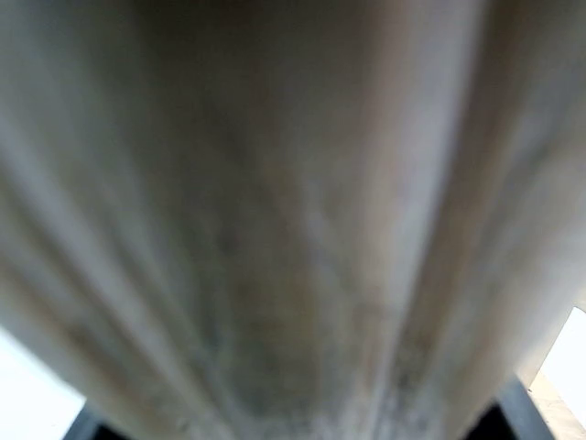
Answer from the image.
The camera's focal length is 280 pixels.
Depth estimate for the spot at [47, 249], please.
~6.3 cm

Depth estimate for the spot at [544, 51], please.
~6.4 cm

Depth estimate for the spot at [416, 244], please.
~8.1 cm

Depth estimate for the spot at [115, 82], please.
~6.7 cm

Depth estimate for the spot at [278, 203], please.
~7.7 cm

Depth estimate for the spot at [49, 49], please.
~6.1 cm

